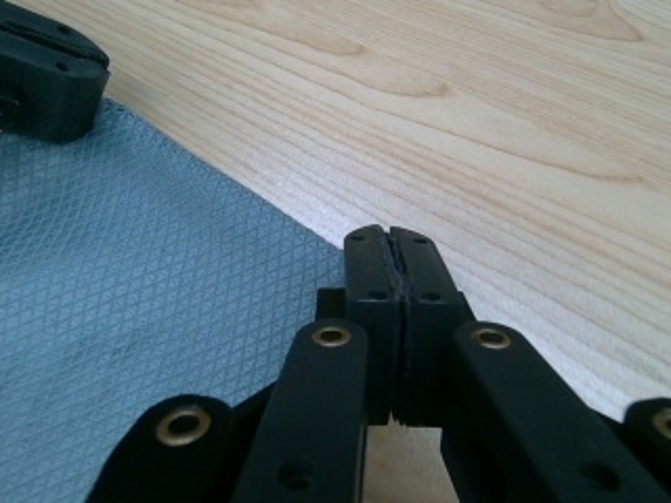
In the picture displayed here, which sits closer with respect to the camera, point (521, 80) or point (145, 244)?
point (145, 244)

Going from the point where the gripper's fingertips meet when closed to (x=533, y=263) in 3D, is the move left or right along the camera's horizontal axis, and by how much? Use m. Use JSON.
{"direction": "right", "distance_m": 0.042}

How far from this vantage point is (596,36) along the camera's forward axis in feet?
0.528

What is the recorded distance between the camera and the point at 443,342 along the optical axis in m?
0.076

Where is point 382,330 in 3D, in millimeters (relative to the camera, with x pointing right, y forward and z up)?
(8, 77, -13)

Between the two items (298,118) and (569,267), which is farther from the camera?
(298,118)

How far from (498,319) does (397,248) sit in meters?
0.040

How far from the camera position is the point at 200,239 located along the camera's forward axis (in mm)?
109

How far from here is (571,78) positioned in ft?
0.498

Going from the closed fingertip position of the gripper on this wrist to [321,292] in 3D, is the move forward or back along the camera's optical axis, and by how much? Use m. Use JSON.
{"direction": "back", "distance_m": 0.024}

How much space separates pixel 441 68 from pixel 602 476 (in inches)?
5.48

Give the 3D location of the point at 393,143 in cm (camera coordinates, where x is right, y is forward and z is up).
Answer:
(1.8, 14.1, 3.4)

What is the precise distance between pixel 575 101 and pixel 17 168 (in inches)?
6.53

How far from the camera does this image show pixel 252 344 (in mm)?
95

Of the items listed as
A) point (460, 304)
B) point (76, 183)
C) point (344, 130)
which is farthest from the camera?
point (344, 130)

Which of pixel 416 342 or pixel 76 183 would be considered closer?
pixel 416 342

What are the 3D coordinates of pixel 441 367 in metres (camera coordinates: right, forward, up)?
(0.018, 0.077, -0.020)

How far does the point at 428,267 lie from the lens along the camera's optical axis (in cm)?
8.5

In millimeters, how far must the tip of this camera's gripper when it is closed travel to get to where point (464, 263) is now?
26

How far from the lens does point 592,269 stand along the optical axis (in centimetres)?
12.1

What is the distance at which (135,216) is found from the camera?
0.114 metres

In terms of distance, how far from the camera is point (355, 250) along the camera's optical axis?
9.2 cm

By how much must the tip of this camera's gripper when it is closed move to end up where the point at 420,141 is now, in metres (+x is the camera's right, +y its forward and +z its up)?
(0.015, 0.029, 0.041)

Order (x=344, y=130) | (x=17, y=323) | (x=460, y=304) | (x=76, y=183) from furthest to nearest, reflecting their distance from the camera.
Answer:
1. (x=344, y=130)
2. (x=76, y=183)
3. (x=17, y=323)
4. (x=460, y=304)

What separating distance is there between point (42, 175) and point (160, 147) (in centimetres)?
3.0

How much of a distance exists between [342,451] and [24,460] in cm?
6.9

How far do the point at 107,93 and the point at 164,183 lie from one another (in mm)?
58
